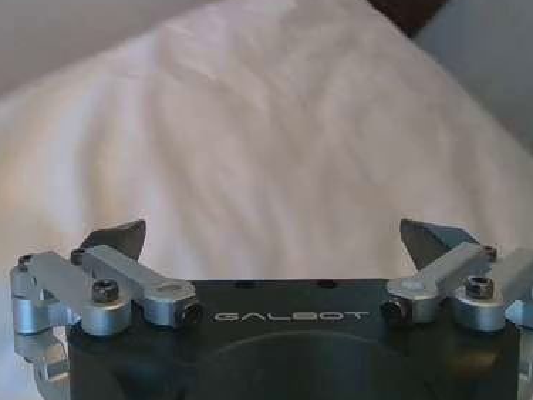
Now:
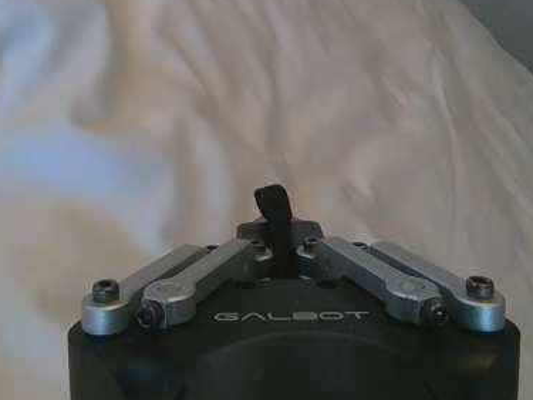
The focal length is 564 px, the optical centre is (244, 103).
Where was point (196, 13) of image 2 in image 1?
[196, 242]
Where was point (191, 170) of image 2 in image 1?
out of view
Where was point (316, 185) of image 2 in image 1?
out of view
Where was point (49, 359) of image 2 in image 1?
out of view
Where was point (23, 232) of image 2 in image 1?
out of view
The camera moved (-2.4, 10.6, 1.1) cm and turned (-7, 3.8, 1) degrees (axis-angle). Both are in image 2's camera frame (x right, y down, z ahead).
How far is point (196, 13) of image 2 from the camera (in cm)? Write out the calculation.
In image 1: (196, 242)
Lens distortion: small
With the camera's turn undone = (196, 242) rotated by (7, -3.8, -1) degrees = (161, 173)
Parallax in y = 173 - 13 = 160 px
Pixels from centre = 173 - 103 = 70 px
Depth = (focal length * move down - pixels from centre * move ahead) / parallax = (564 * 10.6 - 70 * 1.1) / 160 = (5978.4 - 77) / 160 = 5901.4 / 160 = 36.9 cm
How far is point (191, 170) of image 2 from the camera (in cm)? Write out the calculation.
In image 1: out of view, so can't triangulate
Depth by eye ≈ 25.5 cm
